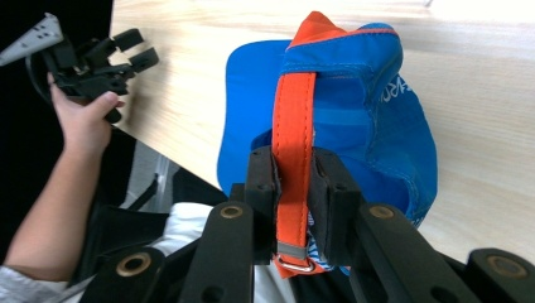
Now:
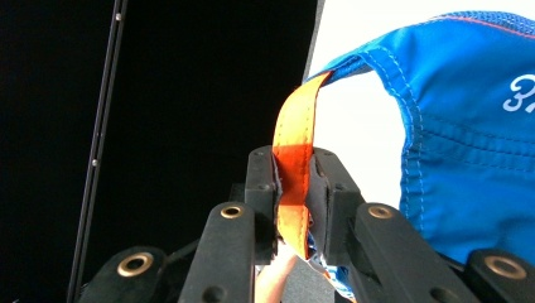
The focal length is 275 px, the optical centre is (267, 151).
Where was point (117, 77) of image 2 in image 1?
out of view
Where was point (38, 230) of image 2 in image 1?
out of view
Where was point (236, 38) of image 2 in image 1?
out of view
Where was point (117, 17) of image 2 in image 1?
out of view
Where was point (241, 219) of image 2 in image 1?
on the gripper
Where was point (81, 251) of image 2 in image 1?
out of view
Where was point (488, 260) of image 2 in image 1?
on the gripper
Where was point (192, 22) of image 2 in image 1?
out of view
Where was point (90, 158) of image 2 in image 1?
out of view
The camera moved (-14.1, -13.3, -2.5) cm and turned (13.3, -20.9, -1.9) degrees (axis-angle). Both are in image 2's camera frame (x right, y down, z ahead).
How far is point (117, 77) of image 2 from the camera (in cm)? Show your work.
Same point in image 1: out of view, so can't triangulate
Depth: about 104.0 cm
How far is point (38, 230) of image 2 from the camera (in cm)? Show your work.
Same point in image 1: out of view, so can't triangulate
Depth: about 100.8 cm
